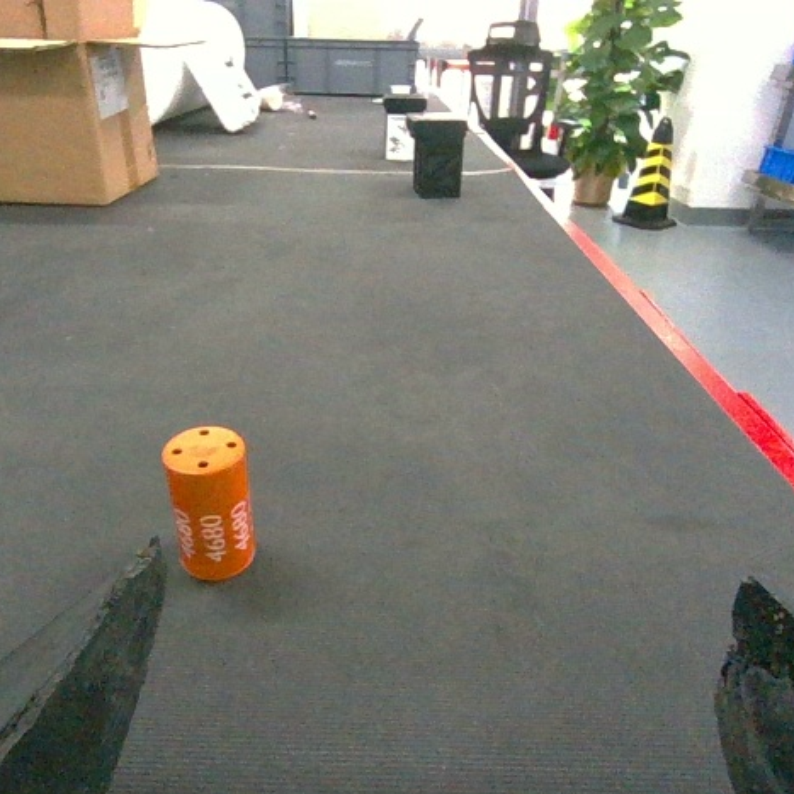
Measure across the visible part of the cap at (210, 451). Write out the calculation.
True size ≈ 4.3 cm
Edge pixels: (164, 451), (243, 451)
Apparent size = 243 - 164 = 79 px
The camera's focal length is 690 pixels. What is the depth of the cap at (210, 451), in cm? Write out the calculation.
Distance = focal length * true size / apparent size = 690 * 4.3 / 79 = 37.6 cm
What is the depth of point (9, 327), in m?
0.72
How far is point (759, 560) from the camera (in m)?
0.42
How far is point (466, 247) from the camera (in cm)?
99.3
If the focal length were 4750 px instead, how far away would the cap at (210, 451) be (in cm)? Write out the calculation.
Distance = focal length * true size / apparent size = 4750 * 4.3 / 79 = 258.5 cm
